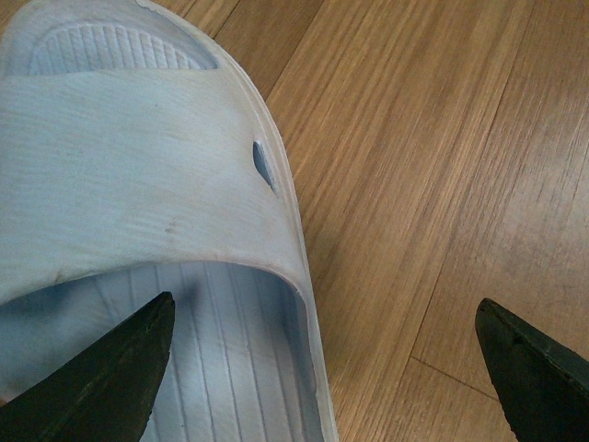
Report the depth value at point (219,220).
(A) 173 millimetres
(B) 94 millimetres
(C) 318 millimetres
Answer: (B)
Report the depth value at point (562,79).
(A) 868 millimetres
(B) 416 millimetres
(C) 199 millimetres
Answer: (C)
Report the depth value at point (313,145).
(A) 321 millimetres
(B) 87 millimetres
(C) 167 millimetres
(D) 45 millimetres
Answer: (C)
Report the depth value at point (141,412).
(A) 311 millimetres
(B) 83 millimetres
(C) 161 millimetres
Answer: (B)
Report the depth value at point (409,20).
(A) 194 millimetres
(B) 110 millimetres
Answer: (A)
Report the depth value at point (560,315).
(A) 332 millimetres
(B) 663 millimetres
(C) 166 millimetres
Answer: (C)
